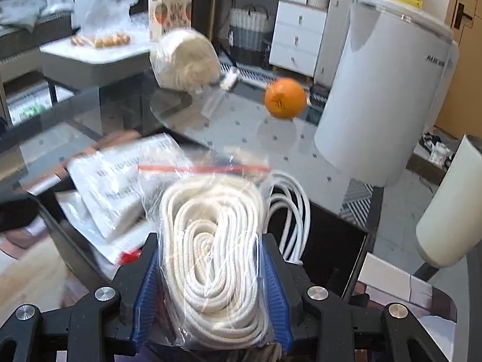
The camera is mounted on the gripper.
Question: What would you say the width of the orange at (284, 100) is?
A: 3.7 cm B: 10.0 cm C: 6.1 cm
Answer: C

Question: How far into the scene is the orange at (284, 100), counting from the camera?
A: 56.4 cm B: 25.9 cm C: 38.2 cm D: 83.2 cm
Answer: C

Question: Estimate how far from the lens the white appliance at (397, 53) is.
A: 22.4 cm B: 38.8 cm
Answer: A

